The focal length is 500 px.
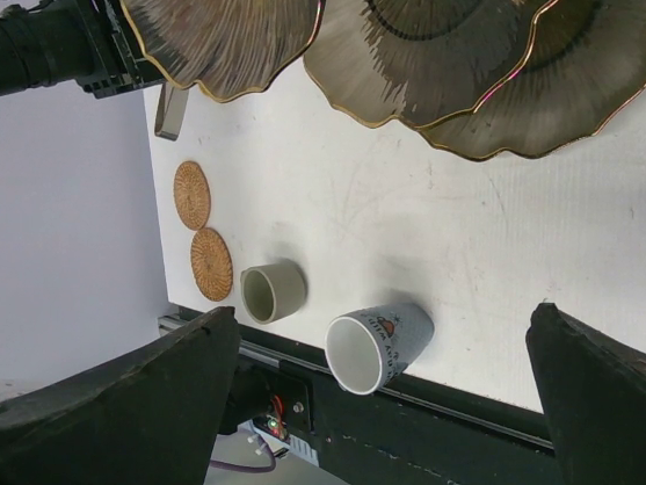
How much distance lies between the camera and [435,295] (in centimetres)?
45.6

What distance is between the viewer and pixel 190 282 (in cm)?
80.5

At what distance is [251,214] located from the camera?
66.0 centimetres

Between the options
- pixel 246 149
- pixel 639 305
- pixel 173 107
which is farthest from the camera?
pixel 246 149

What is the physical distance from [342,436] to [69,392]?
0.54m

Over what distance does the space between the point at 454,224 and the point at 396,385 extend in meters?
0.19

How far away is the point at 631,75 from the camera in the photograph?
0.29 m

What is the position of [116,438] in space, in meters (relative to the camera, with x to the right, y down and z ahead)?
(-0.034, 0.032, 0.087)

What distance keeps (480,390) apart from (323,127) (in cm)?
31.0

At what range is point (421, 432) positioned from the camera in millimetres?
497

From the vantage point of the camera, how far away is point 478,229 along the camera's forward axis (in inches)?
16.24

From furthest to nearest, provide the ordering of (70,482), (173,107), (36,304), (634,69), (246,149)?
(36,304)
(246,149)
(173,107)
(634,69)
(70,482)

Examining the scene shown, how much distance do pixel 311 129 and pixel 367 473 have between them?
1.291 feet

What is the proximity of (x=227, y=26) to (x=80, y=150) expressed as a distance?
693mm

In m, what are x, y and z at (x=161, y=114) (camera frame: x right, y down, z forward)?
(-0.165, -0.132, 0.547)

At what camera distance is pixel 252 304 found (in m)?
0.60

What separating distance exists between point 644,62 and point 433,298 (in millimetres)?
257

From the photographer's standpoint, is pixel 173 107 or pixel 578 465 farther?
pixel 173 107

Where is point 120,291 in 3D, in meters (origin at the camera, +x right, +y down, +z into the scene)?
(-0.336, 0.084, 0.884)

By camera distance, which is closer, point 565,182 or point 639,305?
point 639,305

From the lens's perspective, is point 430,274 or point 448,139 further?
point 430,274

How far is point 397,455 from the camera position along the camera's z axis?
527 mm

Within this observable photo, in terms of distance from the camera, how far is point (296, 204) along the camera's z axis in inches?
23.16
